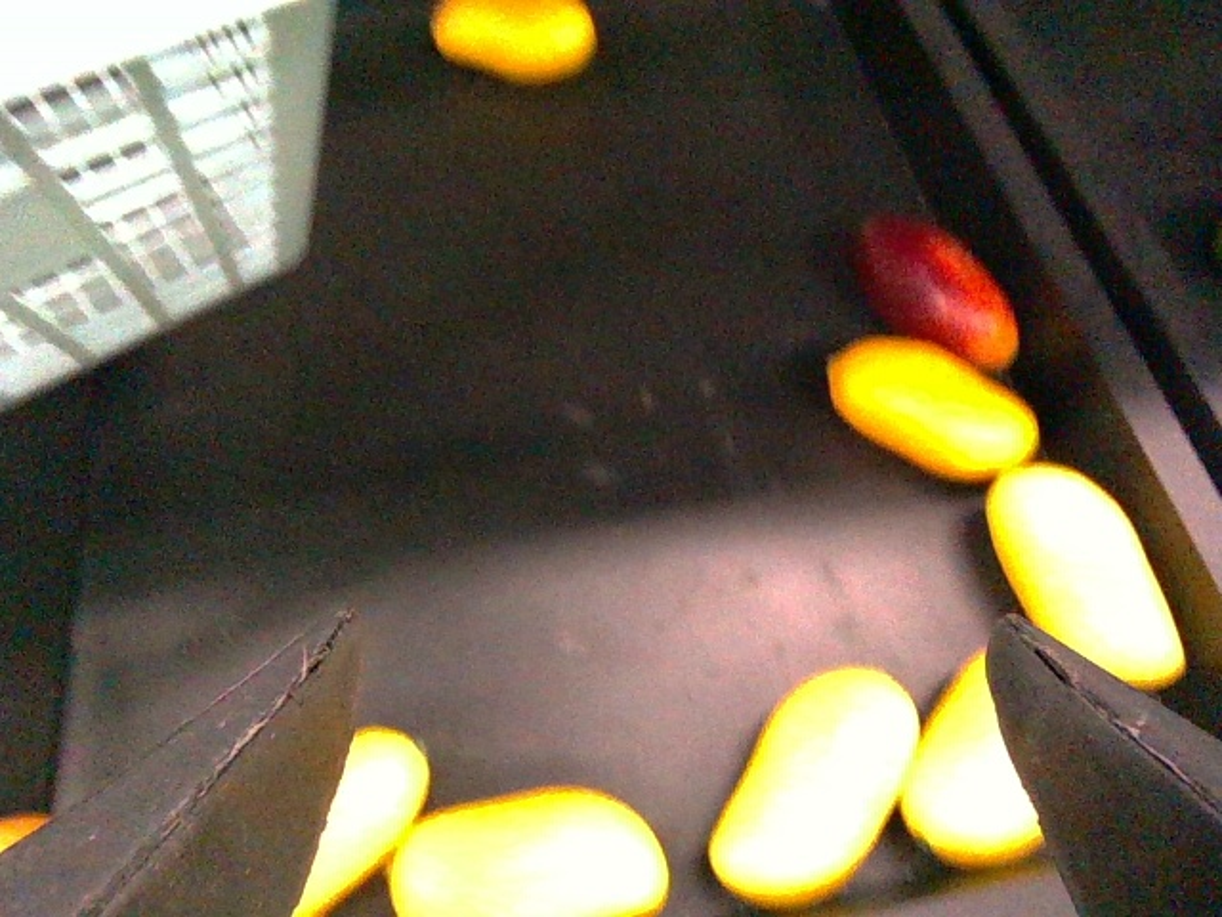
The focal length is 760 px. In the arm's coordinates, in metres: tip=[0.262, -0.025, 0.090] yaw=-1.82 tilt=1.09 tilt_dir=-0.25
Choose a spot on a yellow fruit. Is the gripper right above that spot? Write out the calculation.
Yellow fruit: pixel (816, 793)
Going straight down, the gripper lands at: (618, 851)
Gap right in the image ~ 0.090 m
Gap up in the image ~ 0.025 m
Image right, in the arm's axes = (cos(yaw), sin(yaw)) = (cos(-1.82), sin(-1.82)) = (-0.247, -0.969)
Image up, in the arm's axes = (-sin(yaw), cos(yaw)) = (0.969, -0.247)
Move = gap right * image right + gap up * image up = 0.090 * (-0.247, -0.969) + 0.025 * (0.969, -0.247) = (0.002, -0.093) m
New position = tip + move = (0.262, -0.025) + (0.002, -0.093) = (0.264, -0.118) m
Distance to move = sqrt(0.002**2 + (-0.093)**2) = 0.093 m
Lined up (within 0.02 m)? 0.093 >= 0.02, so no
